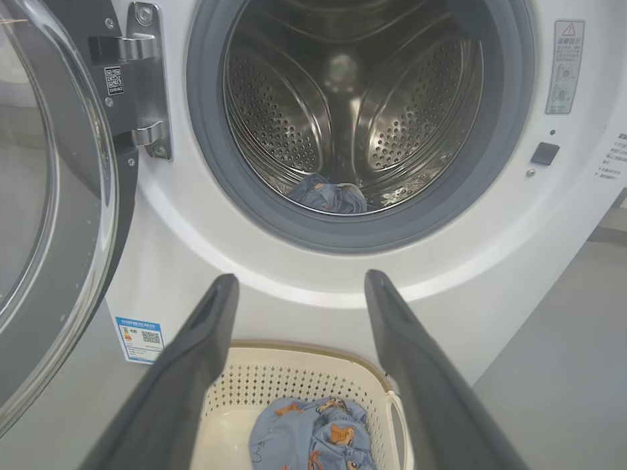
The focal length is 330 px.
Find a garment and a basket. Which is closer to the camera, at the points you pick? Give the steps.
Garment: pixel (308, 434), depth: about 43.0 cm
Basket: pixel (273, 371), depth: about 48.7 cm
Depths: 43.0 < 48.7
Closer to the camera: garment
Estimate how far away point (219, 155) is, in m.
0.344
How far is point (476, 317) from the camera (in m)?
0.434
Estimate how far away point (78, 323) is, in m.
0.189
